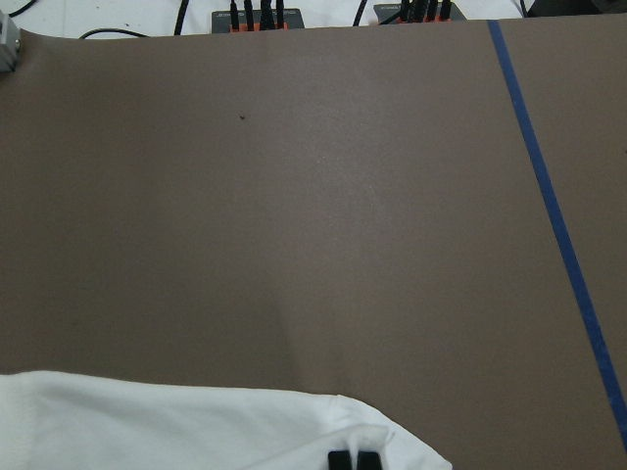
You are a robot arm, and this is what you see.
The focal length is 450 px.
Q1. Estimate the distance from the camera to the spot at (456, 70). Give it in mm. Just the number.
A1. 363

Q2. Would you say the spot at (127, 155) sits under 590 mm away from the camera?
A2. Yes.

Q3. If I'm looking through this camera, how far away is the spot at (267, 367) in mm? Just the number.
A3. 273

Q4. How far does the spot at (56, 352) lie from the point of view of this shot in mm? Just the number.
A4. 266

